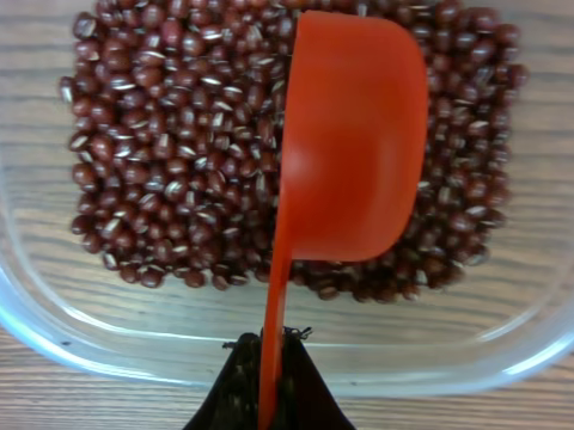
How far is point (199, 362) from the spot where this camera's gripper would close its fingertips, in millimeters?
110

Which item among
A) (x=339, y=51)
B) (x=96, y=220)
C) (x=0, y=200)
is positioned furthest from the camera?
(x=0, y=200)

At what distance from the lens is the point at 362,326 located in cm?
18.3

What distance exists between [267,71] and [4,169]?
119 millimetres

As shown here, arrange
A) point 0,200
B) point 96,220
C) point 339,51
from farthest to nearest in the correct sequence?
1. point 0,200
2. point 96,220
3. point 339,51

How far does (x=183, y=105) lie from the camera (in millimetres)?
116

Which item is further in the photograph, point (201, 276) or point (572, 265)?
point (572, 265)

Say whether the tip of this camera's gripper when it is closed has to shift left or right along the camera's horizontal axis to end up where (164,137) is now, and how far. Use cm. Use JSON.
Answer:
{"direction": "left", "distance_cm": 3.5}

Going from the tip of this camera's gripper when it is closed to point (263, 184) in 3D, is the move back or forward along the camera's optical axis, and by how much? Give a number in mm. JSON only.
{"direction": "forward", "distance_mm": 25}

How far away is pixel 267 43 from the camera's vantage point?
115 mm

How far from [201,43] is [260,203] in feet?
0.166

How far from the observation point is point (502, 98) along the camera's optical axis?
116 millimetres

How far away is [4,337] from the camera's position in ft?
0.602

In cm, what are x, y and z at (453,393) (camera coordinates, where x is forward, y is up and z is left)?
(19.8, -9.1, -8.5)

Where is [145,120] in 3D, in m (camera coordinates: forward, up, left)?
(0.116, 0.029, 0.043)

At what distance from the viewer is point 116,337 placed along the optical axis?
0.603ft

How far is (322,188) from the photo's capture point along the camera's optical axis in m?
0.095

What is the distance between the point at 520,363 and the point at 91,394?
216 millimetres

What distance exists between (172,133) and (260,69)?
0.033 metres

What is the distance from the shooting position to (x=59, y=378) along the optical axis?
192 millimetres

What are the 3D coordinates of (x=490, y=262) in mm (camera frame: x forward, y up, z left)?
(172, -21, -90)

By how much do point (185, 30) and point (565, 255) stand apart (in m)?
0.178

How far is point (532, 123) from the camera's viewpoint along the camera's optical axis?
5.97 inches

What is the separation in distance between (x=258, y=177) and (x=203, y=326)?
0.095 metres

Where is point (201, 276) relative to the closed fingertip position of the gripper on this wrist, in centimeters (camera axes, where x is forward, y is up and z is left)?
(3.2, 1.4, 2.6)

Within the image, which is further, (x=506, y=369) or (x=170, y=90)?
(x=506, y=369)
